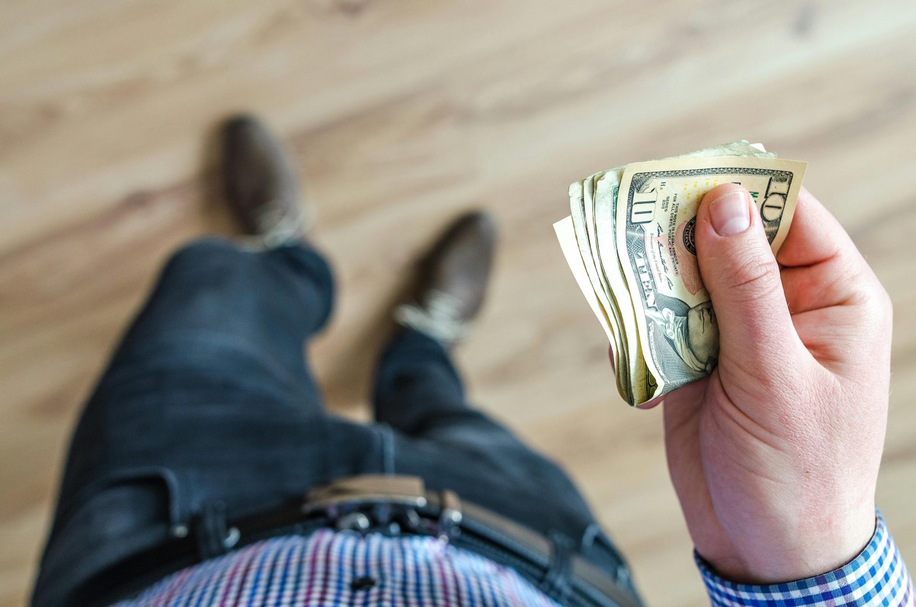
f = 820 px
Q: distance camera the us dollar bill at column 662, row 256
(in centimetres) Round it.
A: 32 cm.
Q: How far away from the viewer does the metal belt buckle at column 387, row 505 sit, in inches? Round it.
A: 16 in.
